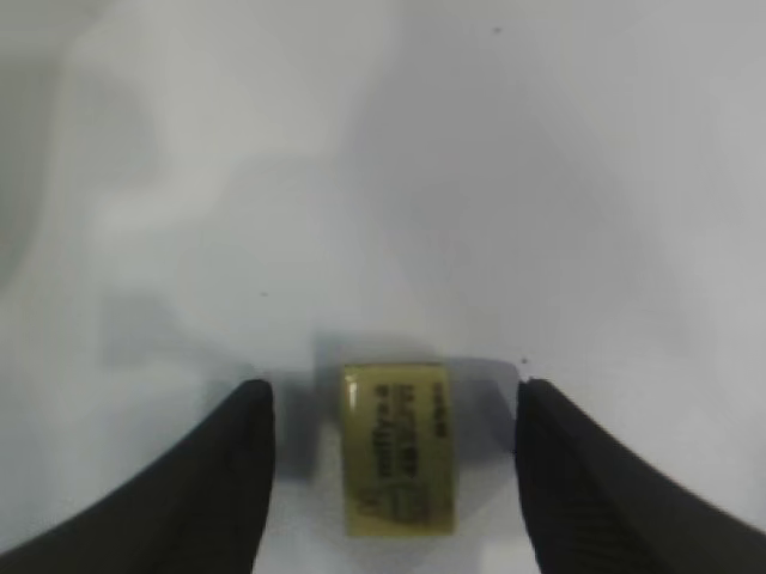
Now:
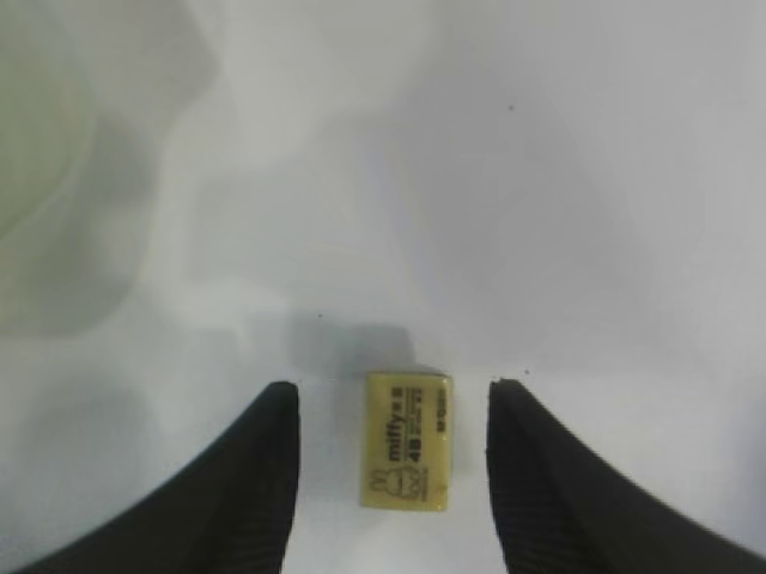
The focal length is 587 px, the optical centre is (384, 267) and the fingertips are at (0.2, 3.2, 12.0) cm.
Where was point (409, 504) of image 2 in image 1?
[409, 529]
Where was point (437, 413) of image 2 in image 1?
[434, 413]
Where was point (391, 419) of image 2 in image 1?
[377, 425]
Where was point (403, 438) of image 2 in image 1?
[395, 447]
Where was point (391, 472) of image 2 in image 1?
[384, 492]
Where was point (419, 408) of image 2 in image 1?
[411, 409]
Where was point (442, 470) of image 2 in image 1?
[446, 484]
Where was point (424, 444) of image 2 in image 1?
[421, 453]
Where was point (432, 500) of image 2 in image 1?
[437, 522]
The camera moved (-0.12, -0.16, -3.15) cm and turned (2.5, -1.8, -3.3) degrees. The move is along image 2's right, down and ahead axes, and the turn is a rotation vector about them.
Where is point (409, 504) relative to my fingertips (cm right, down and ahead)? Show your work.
Match in image 1: (409, 529)
Lens distortion: small
Without the rotation = (409, 529) rotated by (-2.5, 1.8, 3.3) degrees = (412, 562)
Parallax in y = 562 - 504 = 58 px
Pixels from centre = 562 - 267 = 295 px
Depth = (focal length · move down - pixels from centre · move ahead) / parallax = (587 · (-0.16) - 295 · (-3.15)) / 58 = (-93.92 - (-929.25)) / 58 = 835.33 / 58 = 14.4 cm
Right of the camera = (x - centre x) · depth / focal length = (409 - 384) · 14.4 / 587 = 0.6 cm
Down from the camera = (y - centre y) · depth / focal length = (504 - 267) · 14.4 / 587 = 5.8 cm
Offset = (right, down, depth) - fingertips = (0.6, 5.8, 14.4) - (0.2, 3.2, 12.0) = (0.4, 2.6, 2.4) cm
Would closing now pinch that exact spot? no
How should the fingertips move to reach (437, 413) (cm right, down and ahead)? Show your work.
Match in image 1: (434, 413)
Lens distortion: small
Without the rotation = (434, 413) rotated by (-2.5, 1.8, 3.3) degrees = (444, 444)
Parallax in y = 444 - 413 = 31 px
Pixels from centre = 444 - 267 = 177 px
Depth = (focal length · move down - pixels from centre · move ahead) / parallax = (587 · (-0.16) - 177 · (-3.15)) / 31 = (-93.92 - (-557.55)) / 31 = 463.63 / 31 = 15.0 cm
Right of the camera = (x - centre x) · depth / focal length = (437 - 384) · 15.0 / 587 = 1.4 cm
Down from the camera = (y - centre y) · depth / focal length = (413 - 267) · 15.0 / 587 = 3.7 cm
Offset = (right, down, depth) - fingertips = (1.4, 3.7, 15.0) - (0.2, 3.2, 12.0) = (1.2, 0.5, 3.0) cm
Would closing now pinch that exact spot? no
